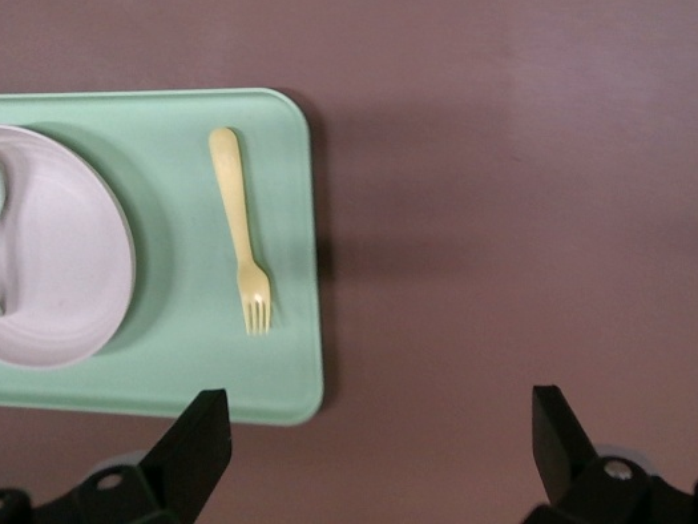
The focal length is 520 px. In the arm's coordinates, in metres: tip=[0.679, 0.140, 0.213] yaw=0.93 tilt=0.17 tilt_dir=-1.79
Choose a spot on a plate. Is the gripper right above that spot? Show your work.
Plate: pixel (53, 271)
Where the gripper would land: (444, 233)
Error right in the image: about -0.323 m
Error up in the image: about -0.037 m
Image right, in the arm's axes = (cos(yaw), sin(yaw)) = (cos(0.93), sin(0.93)) = (0.598, 0.802)
Image up, in the arm's axes = (-sin(yaw), cos(yaw)) = (-0.802, 0.598)
Move = error right * image right + error up * image up = -0.323 * (0.598, 0.802) + (-0.037) * (-0.802, 0.598) = (-0.163, -0.281) m
New position = tip + move = (0.679, 0.140) + (-0.163, -0.281) = (0.516, -0.141) m
Distance to move = sqrt((-0.163)^2 + (-0.281)^2) = 0.325 m
Lined up (within 0.02 m)? 0.325 >= 0.02, so no
